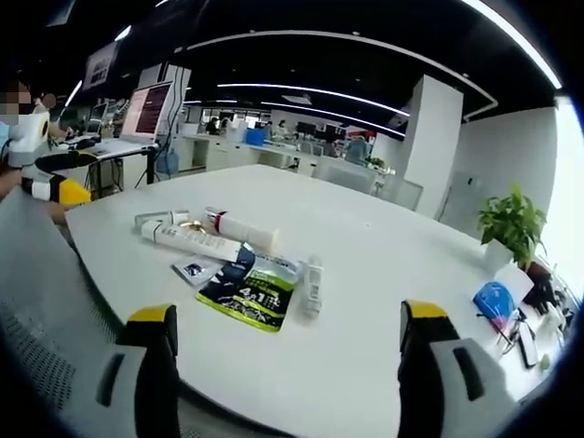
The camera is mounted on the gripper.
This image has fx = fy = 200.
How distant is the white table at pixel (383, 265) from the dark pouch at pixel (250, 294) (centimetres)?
About 30.0 centimetres apart.
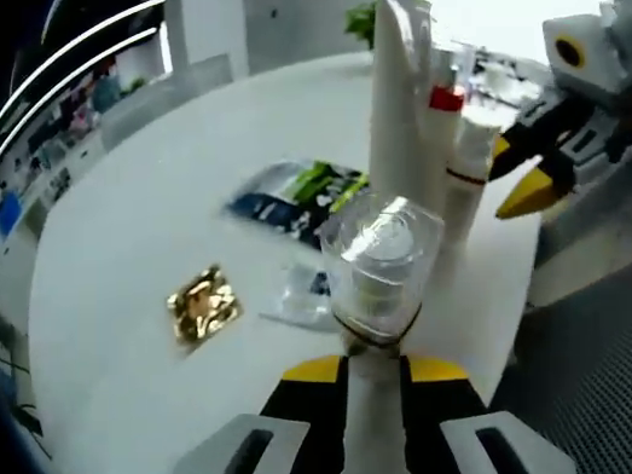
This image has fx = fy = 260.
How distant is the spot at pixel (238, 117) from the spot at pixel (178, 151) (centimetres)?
About 15.6 centimetres apart.
